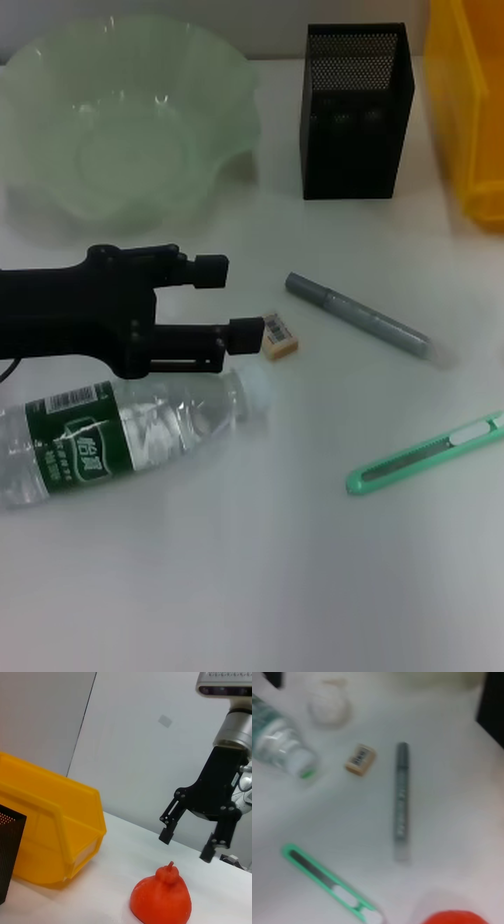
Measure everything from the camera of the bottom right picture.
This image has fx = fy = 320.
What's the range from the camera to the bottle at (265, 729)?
34.1 centimetres.
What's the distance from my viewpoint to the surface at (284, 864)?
32.6 centimetres.
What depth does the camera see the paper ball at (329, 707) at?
39.0 centimetres.
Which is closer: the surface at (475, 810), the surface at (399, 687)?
The surface at (475, 810).
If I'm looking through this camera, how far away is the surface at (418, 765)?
35.3 centimetres.
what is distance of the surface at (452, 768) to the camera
34.5 centimetres.
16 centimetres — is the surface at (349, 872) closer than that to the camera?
No.
